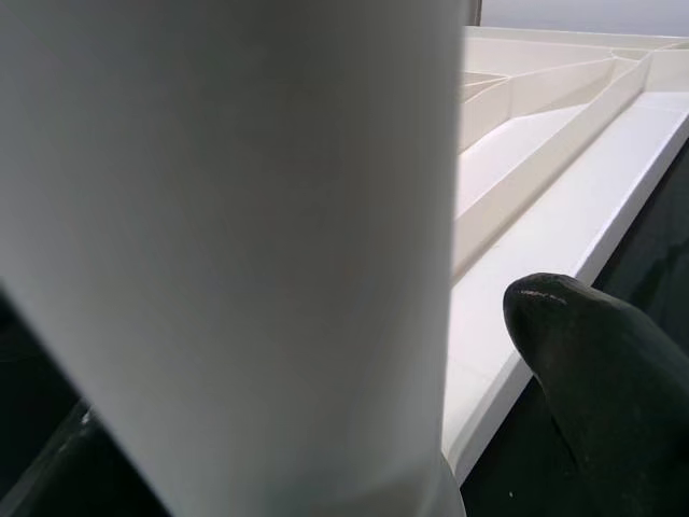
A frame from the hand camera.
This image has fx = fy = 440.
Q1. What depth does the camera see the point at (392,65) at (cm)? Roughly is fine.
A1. About 6 centimetres.

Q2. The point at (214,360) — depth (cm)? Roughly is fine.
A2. About 6 centimetres.

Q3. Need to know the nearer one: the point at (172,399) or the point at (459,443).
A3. The point at (172,399).

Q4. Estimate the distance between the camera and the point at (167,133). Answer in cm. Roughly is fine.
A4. About 5 centimetres.

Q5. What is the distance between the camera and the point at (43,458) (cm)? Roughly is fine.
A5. About 7 centimetres.

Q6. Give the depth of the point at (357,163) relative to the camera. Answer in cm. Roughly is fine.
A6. About 6 centimetres.

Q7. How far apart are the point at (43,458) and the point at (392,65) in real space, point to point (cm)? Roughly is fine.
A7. About 8 centimetres.

